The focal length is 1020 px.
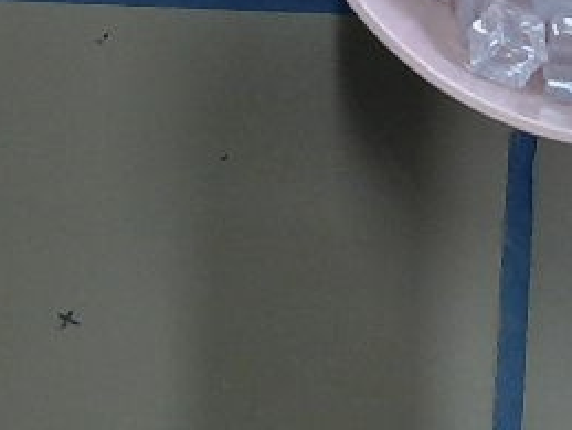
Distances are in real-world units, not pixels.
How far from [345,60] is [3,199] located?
0.143 metres

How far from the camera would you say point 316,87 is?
1.235ft

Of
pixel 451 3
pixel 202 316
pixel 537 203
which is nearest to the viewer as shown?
pixel 451 3

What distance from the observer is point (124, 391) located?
40.2 centimetres

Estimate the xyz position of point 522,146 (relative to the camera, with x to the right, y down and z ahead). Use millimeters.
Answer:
(85, -24, 362)

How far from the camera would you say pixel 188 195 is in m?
0.391

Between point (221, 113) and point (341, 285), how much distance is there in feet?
0.256

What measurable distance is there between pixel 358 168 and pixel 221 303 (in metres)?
0.072

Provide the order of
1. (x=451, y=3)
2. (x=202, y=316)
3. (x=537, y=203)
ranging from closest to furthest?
(x=451, y=3), (x=537, y=203), (x=202, y=316)

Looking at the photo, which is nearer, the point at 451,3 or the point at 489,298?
the point at 451,3

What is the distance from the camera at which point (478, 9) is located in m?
0.308

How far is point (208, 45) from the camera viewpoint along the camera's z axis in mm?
385

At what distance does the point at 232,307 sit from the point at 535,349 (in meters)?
0.112

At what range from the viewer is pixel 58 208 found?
0.403m

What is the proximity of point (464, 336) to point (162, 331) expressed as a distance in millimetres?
113

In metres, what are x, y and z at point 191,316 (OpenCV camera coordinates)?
(-0.035, 0.037, 0.394)

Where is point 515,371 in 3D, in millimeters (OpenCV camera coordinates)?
(82, 56, 367)

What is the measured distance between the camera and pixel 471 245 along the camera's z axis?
0.368m

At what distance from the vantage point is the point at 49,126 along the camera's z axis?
0.401 metres

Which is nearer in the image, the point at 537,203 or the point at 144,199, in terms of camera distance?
the point at 537,203

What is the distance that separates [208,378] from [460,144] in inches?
5.04

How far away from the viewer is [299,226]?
0.382 m
